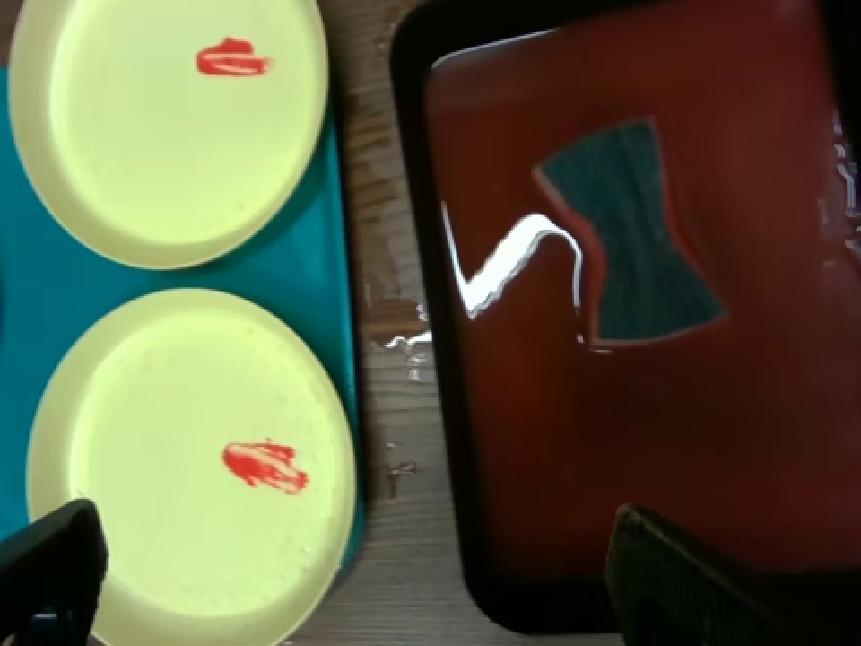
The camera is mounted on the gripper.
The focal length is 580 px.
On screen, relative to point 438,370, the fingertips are lower.
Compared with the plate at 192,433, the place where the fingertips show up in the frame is lower.
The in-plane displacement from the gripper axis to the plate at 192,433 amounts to 86 mm left and 112 mm down.
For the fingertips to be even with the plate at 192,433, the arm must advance 184 mm.
